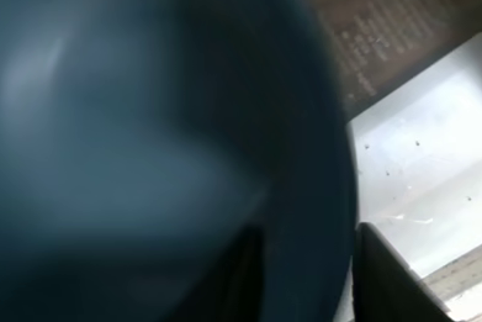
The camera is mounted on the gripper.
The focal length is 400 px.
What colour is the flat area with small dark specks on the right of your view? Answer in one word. White
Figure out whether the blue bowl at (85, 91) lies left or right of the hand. left
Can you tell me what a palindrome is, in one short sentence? A palindrome is a word or phrase that reads the same forwards and backwards.
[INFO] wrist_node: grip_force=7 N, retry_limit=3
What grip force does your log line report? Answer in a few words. 7 N
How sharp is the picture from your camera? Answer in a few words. Quite blurry
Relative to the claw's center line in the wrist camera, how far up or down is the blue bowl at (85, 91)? up: 0.4cm
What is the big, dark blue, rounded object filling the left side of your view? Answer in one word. Bowl
